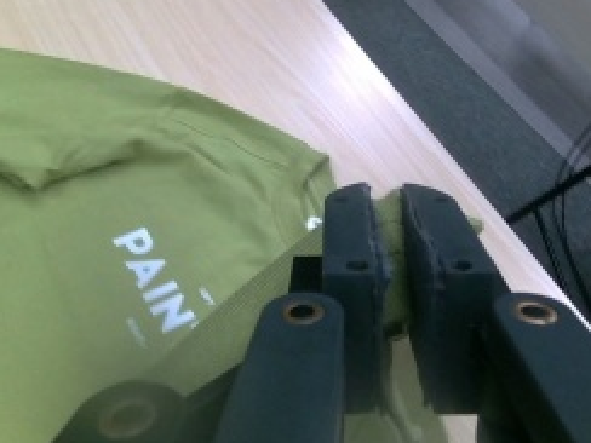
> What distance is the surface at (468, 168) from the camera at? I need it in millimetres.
1410 millimetres.
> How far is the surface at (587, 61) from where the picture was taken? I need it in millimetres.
1335 millimetres.
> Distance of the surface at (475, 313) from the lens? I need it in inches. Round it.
3 inches.
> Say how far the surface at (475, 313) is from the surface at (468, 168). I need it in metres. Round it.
1.41 metres.
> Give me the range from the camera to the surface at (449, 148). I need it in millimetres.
1431 millimetres.
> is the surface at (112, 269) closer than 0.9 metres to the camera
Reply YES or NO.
YES.
